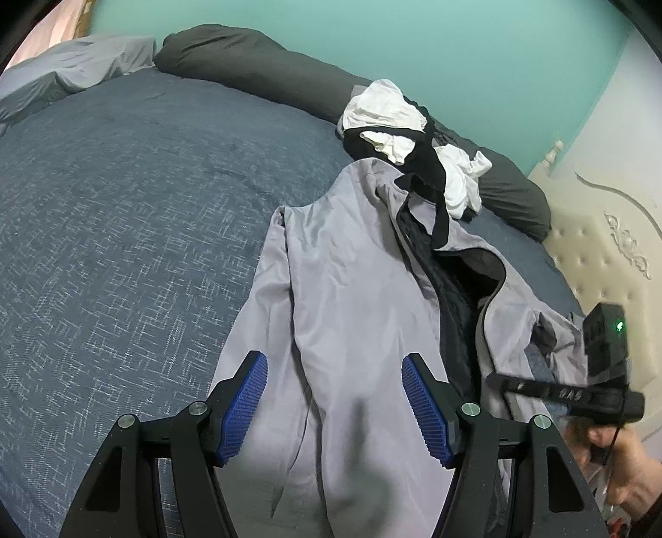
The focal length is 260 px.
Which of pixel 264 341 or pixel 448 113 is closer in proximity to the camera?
pixel 264 341

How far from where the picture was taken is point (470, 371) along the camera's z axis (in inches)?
10.63

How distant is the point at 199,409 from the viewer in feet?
0.223

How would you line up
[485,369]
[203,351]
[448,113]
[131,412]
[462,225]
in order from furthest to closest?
1. [448,113]
2. [462,225]
3. [485,369]
4. [203,351]
5. [131,412]

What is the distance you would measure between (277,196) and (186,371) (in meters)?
0.257

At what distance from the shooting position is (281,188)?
368 millimetres

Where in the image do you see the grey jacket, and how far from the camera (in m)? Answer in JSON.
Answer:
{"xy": [350, 293], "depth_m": 0.242}

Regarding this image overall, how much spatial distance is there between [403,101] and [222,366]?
872mm

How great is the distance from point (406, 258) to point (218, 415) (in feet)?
0.983

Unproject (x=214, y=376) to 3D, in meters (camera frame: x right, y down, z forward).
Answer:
(-0.081, 0.073, 0.159)

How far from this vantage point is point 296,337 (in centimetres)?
18.5

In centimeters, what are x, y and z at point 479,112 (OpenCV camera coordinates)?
(70.7, -77.1, 96.3)

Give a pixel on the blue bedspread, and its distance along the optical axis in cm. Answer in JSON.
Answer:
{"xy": [118, 250], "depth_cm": 18.4}

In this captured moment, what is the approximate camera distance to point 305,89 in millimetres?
673

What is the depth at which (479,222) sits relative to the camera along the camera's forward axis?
0.788 meters

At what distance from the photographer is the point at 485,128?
3.319 feet

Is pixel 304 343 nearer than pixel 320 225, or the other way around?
pixel 304 343

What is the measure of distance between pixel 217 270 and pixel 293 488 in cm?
18.9

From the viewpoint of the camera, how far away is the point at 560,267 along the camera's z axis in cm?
88.5
